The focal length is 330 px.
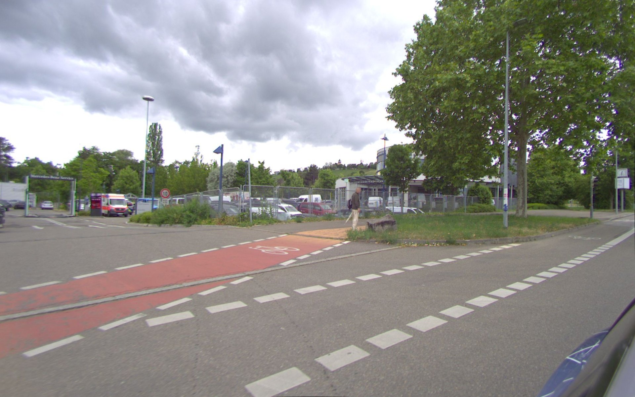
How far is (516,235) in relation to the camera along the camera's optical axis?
11179 mm

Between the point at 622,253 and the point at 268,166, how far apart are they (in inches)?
2225

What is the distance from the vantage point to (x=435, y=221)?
14.6 meters

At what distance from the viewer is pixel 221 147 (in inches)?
680

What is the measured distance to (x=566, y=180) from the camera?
55.7 m

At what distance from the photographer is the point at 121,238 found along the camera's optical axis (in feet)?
32.3

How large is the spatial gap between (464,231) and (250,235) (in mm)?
7150

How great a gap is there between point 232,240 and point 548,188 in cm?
5991

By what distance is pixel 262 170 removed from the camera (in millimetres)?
60560

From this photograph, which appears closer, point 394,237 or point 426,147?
point 394,237

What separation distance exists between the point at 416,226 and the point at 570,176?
194ft

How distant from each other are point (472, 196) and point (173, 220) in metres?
31.7

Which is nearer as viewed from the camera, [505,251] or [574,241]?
[505,251]

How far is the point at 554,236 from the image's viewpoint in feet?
40.5

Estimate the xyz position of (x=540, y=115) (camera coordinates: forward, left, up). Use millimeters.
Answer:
(14613, -10098, 3370)

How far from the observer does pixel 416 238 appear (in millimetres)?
10516

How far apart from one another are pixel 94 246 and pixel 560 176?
64.2 meters

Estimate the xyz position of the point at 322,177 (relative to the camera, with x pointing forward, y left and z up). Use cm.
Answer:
(4851, -133, 247)

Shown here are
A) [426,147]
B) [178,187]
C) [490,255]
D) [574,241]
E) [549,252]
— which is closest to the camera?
[490,255]

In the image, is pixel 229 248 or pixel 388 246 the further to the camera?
pixel 388 246

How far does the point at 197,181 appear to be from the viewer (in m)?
72.9

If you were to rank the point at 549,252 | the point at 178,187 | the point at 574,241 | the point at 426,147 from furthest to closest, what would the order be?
the point at 178,187 > the point at 426,147 > the point at 574,241 > the point at 549,252

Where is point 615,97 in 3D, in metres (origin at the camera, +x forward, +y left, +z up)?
(11.20, -10.31, 3.21)
